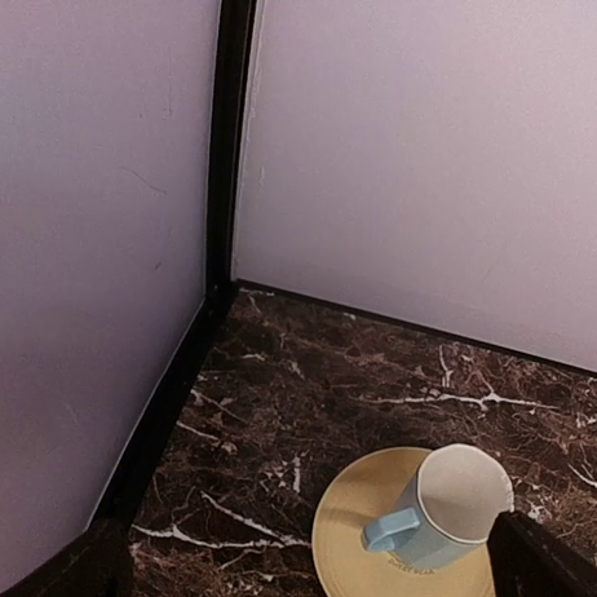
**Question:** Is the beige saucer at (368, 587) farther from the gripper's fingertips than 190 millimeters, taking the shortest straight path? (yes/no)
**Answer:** yes

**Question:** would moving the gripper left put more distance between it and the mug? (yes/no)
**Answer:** yes

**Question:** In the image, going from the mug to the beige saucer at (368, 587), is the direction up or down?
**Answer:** down

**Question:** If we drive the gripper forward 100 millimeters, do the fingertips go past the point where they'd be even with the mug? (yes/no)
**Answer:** no

